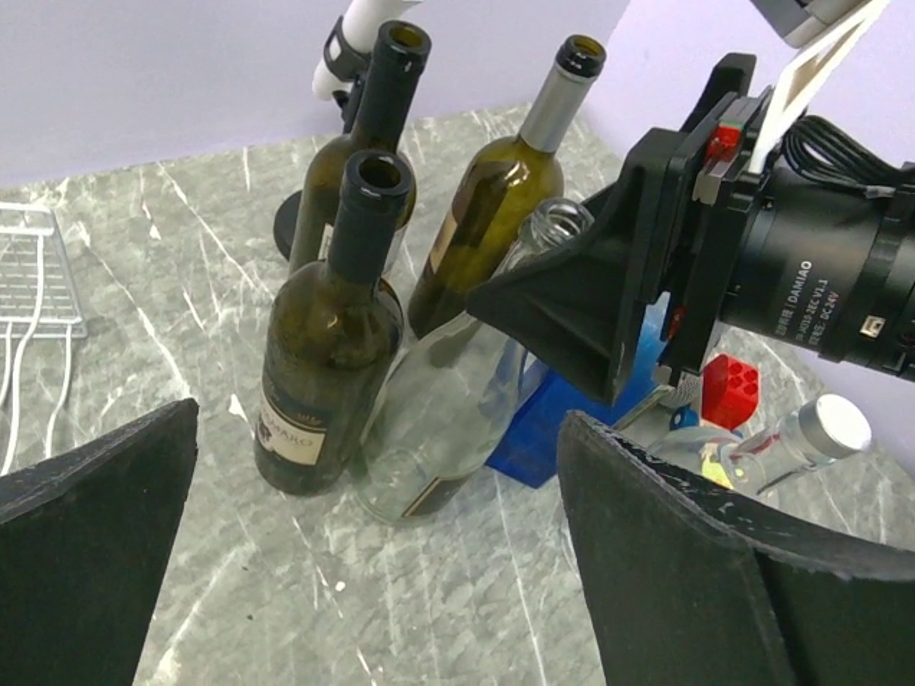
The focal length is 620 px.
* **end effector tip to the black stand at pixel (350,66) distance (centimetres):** 41.9
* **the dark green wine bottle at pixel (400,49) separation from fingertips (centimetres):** 23.9
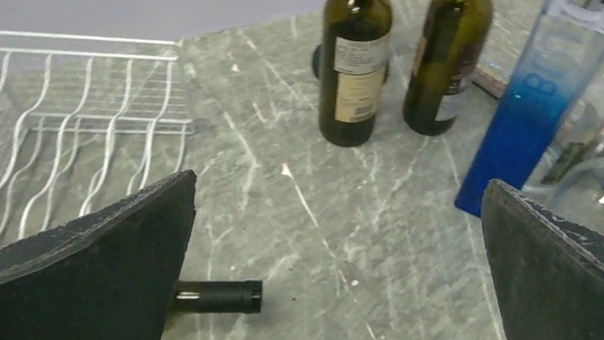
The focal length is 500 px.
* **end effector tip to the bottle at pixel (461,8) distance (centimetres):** 42.2
